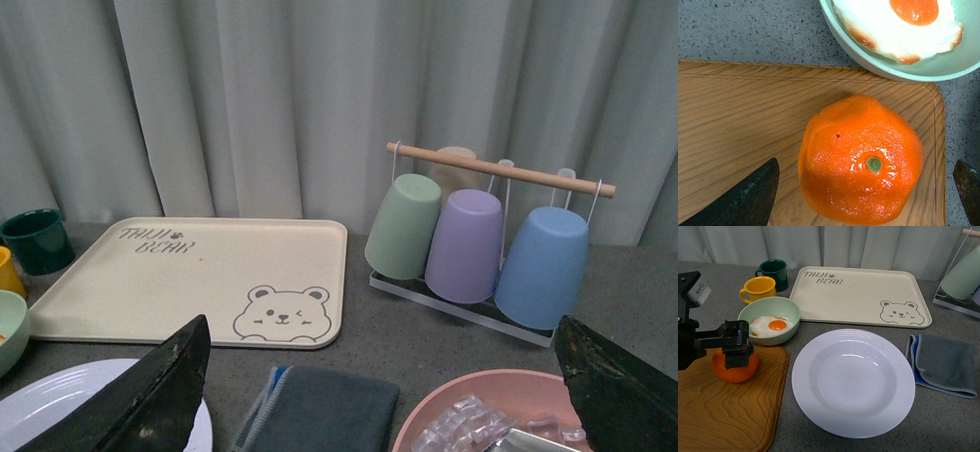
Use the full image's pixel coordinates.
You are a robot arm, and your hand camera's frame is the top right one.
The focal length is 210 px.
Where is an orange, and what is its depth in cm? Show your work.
Location: (861, 159)
Opposite edges: (827, 218), (886, 107)
Size in pixels = √((886 - 827)² + (218 - 107)²) = 126 px
Physical size ≈ 6.3 cm
Distance = focal length · physical size / size in pixels = 210 · 6.3 / 126 = 10.5 cm
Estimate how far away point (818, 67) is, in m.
0.156
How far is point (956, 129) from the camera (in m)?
0.182
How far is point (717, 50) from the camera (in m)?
0.150
